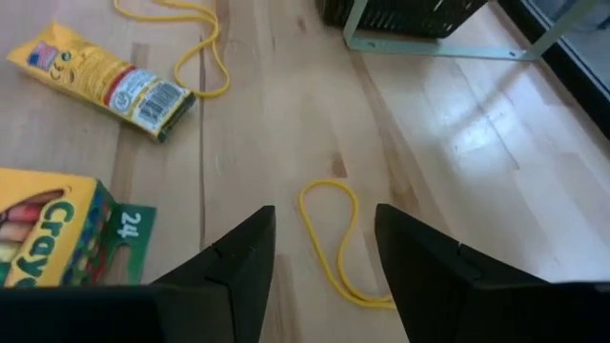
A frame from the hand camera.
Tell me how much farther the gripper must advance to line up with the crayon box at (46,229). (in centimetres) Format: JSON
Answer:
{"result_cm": 0.8}
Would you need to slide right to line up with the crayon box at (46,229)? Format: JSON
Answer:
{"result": false}
